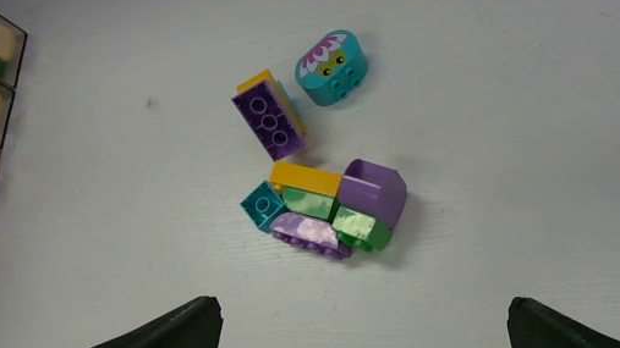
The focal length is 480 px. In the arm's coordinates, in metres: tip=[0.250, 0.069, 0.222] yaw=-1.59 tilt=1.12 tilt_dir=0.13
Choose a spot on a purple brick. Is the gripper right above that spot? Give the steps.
Purple brick: at (258, 104)
Spot straight below the gripper: (453, 338)
Offset right in the image ≈ -0.142 m
Offset up in the image ≈ 0.187 m
Image right, in the arm's axes = (cos(yaw), sin(yaw)) = (cos(-1.59), sin(-1.59)) = (-0.019, -1.000)
Image up, in the arm's axes = (-sin(yaw), cos(yaw)) = (1.000, -0.019)
Move = offset right · image right + offset up · image up = -0.142 · (-0.019, -1.000) + 0.187 · (1.000, -0.019) = (0.190, 0.138) m
New position = tip + move = (0.250, 0.069) + (0.190, 0.138) = (0.440, 0.207) m
Distance to move = √(0.190² + 0.138²) = 0.235 m
Lined up (within 0.02 m)? 0.235 ≥ 0.02, so no
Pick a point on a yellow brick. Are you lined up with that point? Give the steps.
Yellow brick: at (287, 175)
Spot straight below the gripper: (453, 338)
Offset right in the image ≈ -0.125 m
Offset up in the image ≈ 0.132 m
Image right, in the arm's axes = (cos(yaw), sin(yaw)) = (cos(-1.59), sin(-1.59)) = (-0.019, -1.000)
Image up, in the arm's axes = (-sin(yaw), cos(yaw)) = (1.000, -0.019)
Move = offset right · image right + offset up · image up = -0.125 · (-0.019, -1.000) + 0.132 · (1.000, -0.019) = (0.134, 0.122) m
New position = tip + move = (0.250, 0.069) + (0.134, 0.122) = (0.384, 0.191) m
Distance to move = √(0.134² + 0.122²) = 0.181 m
Lined up (within 0.02 m)? 0.181 ≥ 0.02, so no
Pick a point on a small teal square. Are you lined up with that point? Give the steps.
Small teal square: at (263, 204)
Spot straight below the gripper: (453, 338)
Offset right in the image ≈ -0.155 m
Offset up in the image ≈ 0.115 m
Image right, in the arm's axes = (cos(yaw), sin(yaw)) = (cos(-1.59), sin(-1.59)) = (-0.019, -1.000)
Image up, in the arm's axes = (-sin(yaw), cos(yaw)) = (1.000, -0.019)
Move = offset right · image right + offset up · image up = -0.155 · (-0.019, -1.000) + 0.115 · (1.000, -0.019) = (0.118, 0.153) m
New position = tip + move = (0.250, 0.069) + (0.118, 0.153) = (0.368, 0.222) m
Distance to move = √(0.118² + 0.153²) = 0.193 m
Lined up (within 0.02 m)? 0.193 ≥ 0.02, so no
